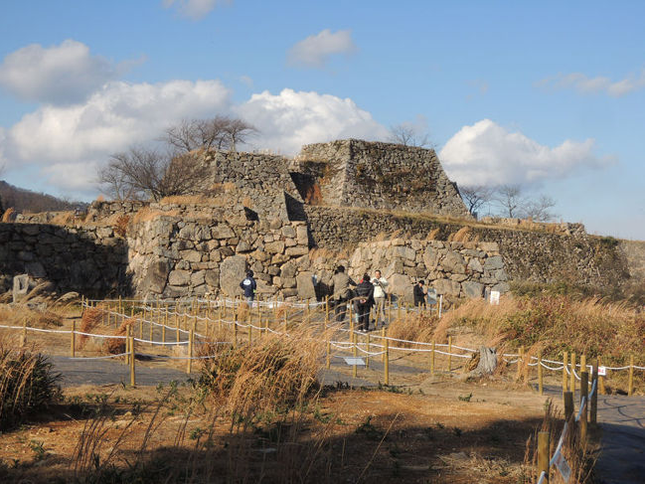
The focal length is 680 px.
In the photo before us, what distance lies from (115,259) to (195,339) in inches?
495

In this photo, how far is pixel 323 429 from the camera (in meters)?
6.53

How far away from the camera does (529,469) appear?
565cm

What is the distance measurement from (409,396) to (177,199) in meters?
18.5

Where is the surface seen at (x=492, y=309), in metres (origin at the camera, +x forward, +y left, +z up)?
(17.19, -4.29, -1.70)

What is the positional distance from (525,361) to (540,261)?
26257 mm

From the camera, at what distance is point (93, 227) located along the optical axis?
2284 centimetres

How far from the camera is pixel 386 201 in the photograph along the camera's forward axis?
36.8 meters

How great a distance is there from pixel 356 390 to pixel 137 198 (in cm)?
2662

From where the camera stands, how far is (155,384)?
9.05 m

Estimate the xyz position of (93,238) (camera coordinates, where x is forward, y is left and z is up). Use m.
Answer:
(22.73, 7.62, 0.13)

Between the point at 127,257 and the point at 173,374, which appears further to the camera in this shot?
the point at 127,257

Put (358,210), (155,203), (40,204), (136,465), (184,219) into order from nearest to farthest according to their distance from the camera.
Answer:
1. (136,465)
2. (184,219)
3. (155,203)
4. (358,210)
5. (40,204)

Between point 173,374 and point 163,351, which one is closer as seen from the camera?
point 173,374

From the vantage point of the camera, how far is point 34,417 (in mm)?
6932

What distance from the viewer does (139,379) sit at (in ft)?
30.6

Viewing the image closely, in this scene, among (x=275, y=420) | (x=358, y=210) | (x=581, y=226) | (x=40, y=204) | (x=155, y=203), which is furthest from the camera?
(x=40, y=204)

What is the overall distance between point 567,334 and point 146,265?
11.7m

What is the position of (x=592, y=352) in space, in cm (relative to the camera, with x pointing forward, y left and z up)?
(1432, -568, -232)

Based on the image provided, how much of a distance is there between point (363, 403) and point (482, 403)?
1.86m

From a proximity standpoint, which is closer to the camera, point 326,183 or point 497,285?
point 497,285

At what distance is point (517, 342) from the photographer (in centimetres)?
1469

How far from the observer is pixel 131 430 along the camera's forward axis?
630 centimetres
